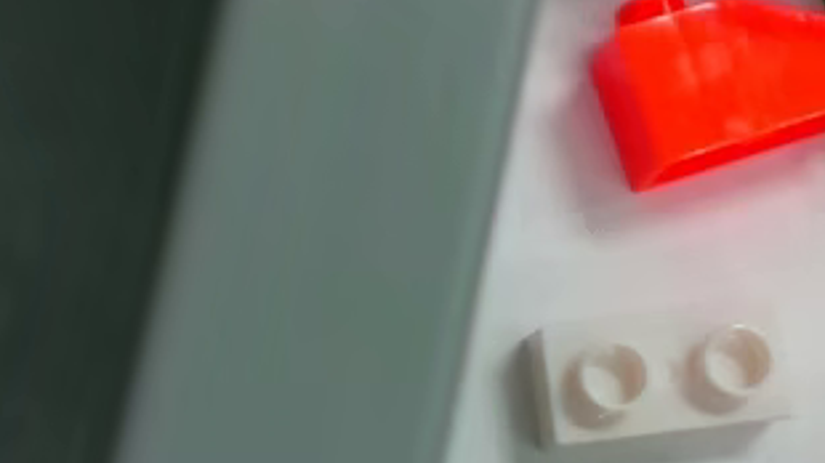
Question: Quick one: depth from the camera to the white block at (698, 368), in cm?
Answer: 20.6

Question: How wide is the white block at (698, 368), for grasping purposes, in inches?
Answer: 0.6

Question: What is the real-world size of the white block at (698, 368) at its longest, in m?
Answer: 0.032

